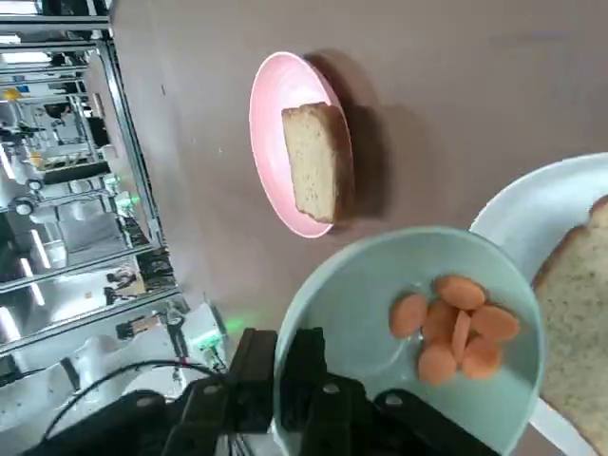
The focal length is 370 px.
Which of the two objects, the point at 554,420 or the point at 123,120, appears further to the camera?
the point at 123,120

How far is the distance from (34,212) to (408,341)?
3.298m

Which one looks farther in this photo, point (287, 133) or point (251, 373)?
point (287, 133)

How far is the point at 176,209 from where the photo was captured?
1.278m

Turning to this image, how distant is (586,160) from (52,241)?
6669 millimetres

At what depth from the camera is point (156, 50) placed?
35.22 inches

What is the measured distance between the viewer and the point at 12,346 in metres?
1.624

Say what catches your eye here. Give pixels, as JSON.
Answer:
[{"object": "pale-green bowl", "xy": [418, 234]}]

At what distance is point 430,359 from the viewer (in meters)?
0.181

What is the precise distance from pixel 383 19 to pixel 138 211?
9.027 feet

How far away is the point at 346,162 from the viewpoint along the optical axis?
0.291 meters

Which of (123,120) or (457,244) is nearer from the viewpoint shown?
(457,244)

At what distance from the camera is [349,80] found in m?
0.329

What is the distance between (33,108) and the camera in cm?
489.6

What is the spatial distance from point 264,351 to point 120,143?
289.5 centimetres

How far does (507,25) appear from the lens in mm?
204

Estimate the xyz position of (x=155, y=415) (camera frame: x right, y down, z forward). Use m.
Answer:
(-0.041, 0.049, 0.098)

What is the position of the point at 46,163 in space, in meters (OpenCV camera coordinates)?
(-3.717, -0.972, 5.187)
